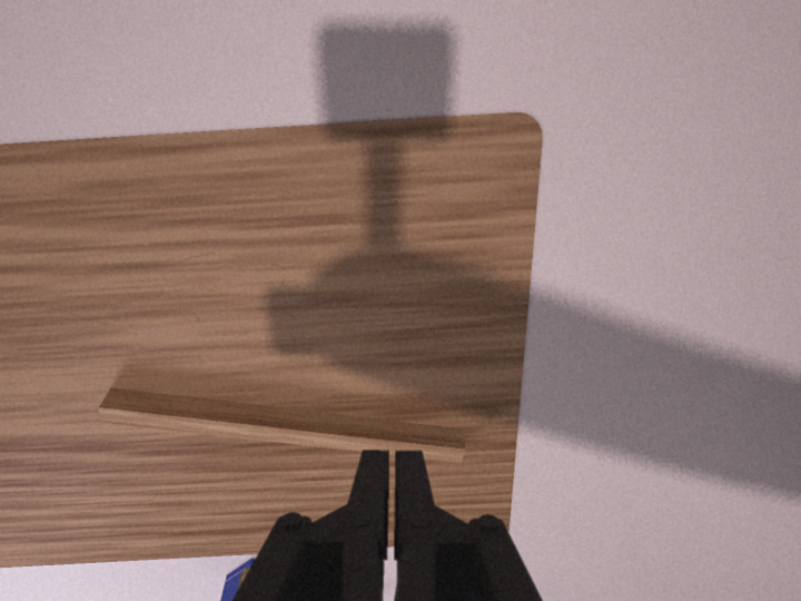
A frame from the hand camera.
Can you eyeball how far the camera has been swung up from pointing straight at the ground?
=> 34°
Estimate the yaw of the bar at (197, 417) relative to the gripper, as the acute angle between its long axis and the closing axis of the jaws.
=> 10°
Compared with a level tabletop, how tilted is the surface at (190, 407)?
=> 90°
